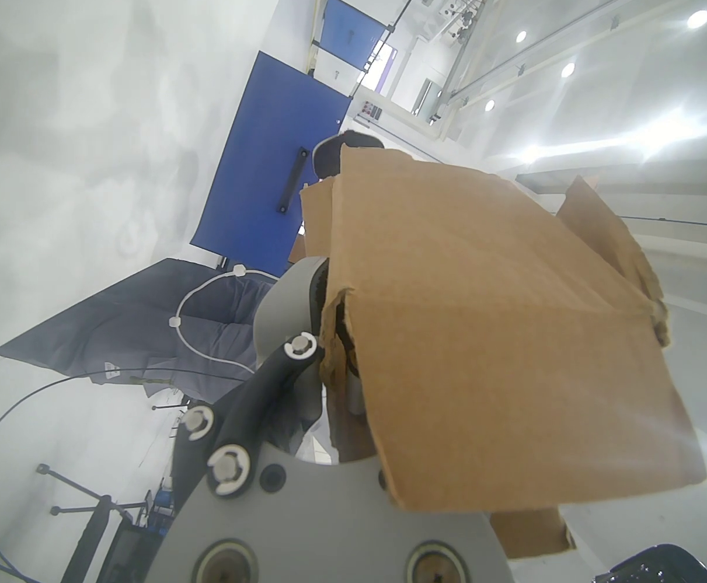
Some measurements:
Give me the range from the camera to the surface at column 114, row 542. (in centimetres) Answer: approx. 155.7 centimetres
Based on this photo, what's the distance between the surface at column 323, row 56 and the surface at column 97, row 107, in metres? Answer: approx. 6.797 metres
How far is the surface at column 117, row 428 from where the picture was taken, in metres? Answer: approx. 2.248 metres
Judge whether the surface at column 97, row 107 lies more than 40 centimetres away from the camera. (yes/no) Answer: no
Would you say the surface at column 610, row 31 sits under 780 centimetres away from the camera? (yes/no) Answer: yes
